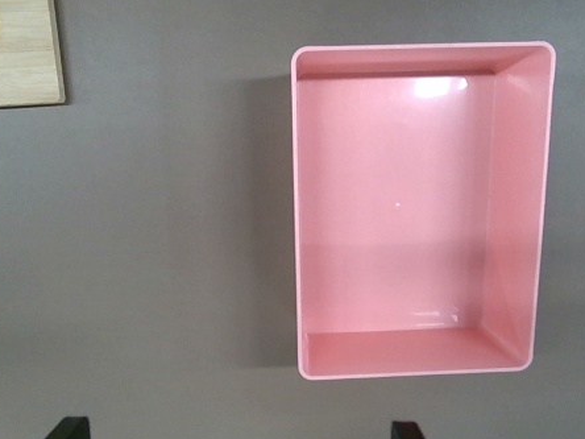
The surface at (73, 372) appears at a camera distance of 60.0 cm.
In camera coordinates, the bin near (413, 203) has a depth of 59.0 cm.
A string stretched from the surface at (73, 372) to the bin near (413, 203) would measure 45.2 cm.
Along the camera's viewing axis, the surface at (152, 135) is 56.2 cm out.
